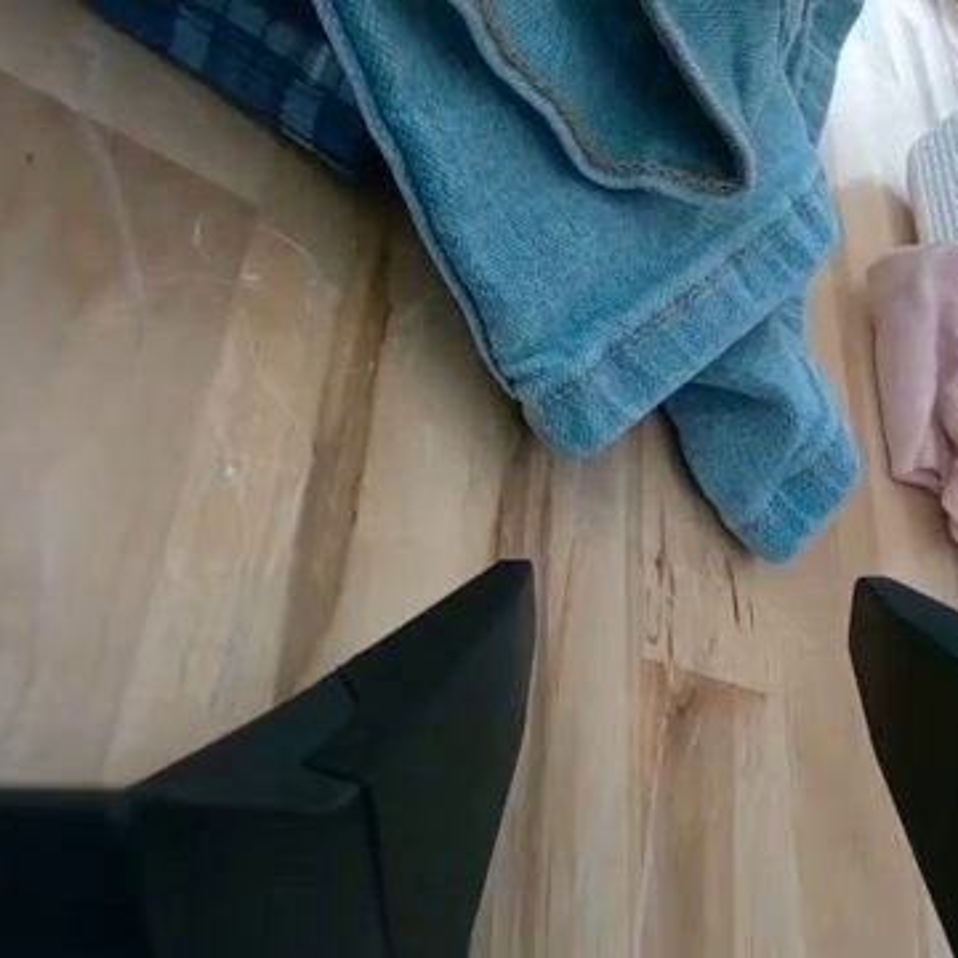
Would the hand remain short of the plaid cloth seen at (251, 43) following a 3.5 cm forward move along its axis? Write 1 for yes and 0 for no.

1

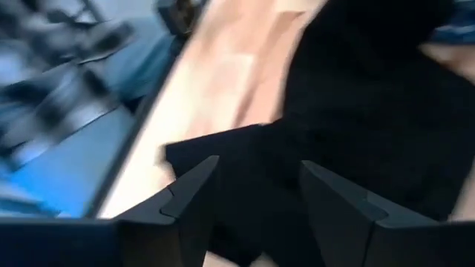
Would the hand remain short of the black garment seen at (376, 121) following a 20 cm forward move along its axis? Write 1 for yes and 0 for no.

0

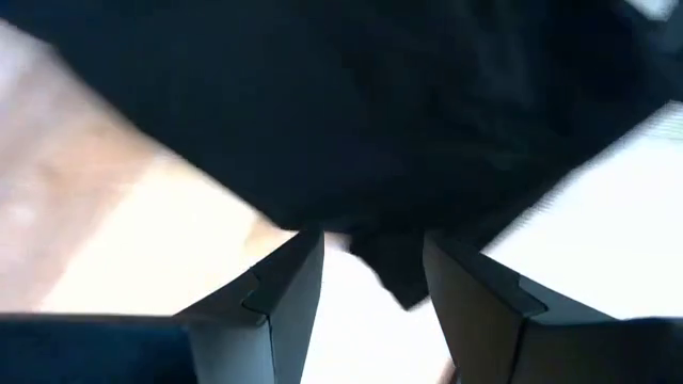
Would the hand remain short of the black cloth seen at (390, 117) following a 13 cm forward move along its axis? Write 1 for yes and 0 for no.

0

